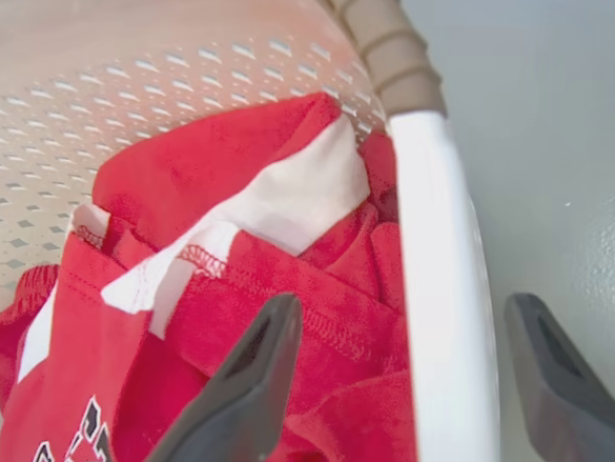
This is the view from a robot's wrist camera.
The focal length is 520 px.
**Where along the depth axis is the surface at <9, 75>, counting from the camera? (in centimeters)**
20.3 cm.

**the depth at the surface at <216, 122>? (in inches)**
7.4 in.

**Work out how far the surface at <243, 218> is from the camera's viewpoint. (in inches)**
6.1 in.

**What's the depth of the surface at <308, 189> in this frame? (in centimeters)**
16.0 cm.

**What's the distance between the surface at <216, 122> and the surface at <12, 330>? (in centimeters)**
16.0 cm.

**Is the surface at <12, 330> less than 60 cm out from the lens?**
Yes.

